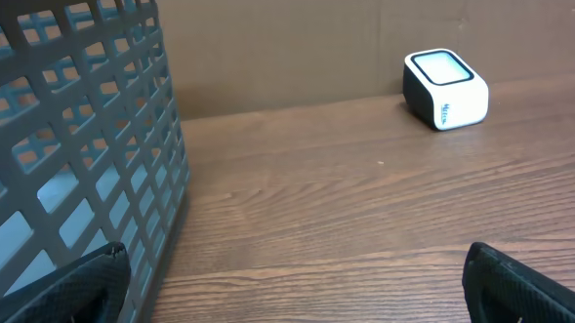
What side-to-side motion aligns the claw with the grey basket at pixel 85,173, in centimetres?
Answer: left by 12 cm
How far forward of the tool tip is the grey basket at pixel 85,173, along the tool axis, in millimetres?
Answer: 81 mm
